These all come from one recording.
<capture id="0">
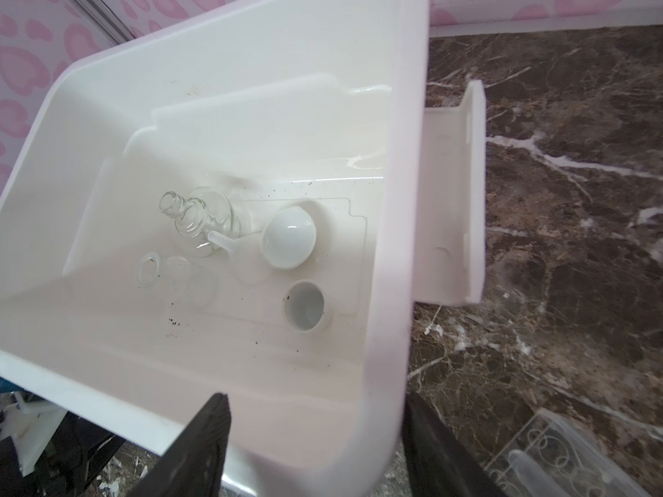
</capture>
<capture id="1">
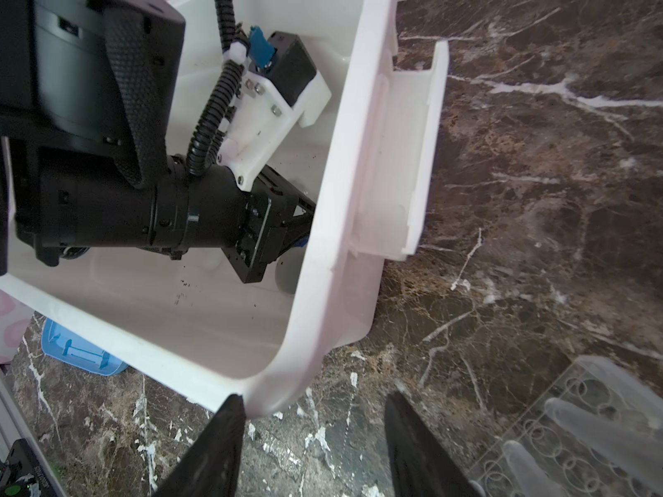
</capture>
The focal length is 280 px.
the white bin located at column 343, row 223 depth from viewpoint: 10.1 centimeters.
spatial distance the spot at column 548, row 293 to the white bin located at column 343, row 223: 19.9 centimeters.
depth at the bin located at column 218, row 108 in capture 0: 24.9 centimeters.
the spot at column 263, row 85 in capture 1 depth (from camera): 16.2 centimeters.
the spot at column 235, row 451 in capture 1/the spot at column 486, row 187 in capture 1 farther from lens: The spot at column 486, row 187 in capture 1.
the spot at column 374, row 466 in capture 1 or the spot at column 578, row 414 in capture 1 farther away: The spot at column 374, row 466 in capture 1.
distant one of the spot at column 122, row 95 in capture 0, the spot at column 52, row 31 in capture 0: The spot at column 52, row 31 in capture 0.
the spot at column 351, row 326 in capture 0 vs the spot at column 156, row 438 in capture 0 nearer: The spot at column 156, row 438 in capture 0.
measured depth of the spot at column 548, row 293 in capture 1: 21.8 centimeters.
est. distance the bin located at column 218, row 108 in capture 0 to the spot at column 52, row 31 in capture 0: 55.6 centimeters.
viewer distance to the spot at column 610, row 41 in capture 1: 24.9 centimeters.
